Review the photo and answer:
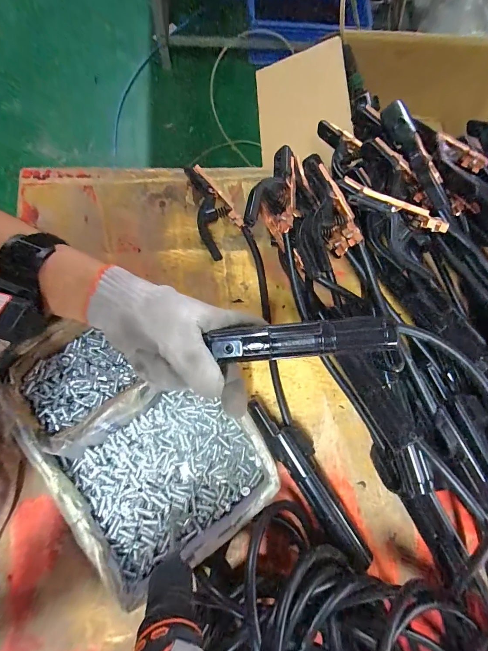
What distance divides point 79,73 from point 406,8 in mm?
1456

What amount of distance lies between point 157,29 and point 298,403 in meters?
1.334

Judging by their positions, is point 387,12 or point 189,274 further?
point 387,12

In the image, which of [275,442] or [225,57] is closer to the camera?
[275,442]

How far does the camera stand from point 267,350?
279mm

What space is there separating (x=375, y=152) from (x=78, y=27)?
1.220m

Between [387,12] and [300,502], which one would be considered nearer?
[300,502]

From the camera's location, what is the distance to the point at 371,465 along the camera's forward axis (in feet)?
1.219

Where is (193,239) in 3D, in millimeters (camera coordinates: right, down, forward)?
(-61, -106, 401)

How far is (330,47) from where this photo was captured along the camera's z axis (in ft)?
1.971

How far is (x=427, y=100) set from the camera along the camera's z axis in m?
0.724

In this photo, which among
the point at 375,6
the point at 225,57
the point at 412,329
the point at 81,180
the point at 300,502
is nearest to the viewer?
the point at 412,329

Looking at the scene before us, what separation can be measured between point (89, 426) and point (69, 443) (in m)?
0.021

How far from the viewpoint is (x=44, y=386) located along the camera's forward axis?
0.332 meters

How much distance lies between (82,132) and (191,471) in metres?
1.304

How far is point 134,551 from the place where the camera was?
0.309 metres

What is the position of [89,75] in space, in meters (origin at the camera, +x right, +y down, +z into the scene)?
(-0.522, -0.845, 1.098)

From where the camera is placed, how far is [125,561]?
308 millimetres

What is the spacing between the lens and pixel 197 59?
1185 millimetres

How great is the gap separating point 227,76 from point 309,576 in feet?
4.809

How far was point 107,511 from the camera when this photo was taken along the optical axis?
313mm

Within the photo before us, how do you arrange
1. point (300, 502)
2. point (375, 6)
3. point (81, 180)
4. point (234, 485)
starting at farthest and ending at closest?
point (375, 6) > point (81, 180) > point (300, 502) > point (234, 485)

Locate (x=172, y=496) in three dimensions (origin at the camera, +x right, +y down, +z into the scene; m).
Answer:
(-0.069, 0.164, 0.320)
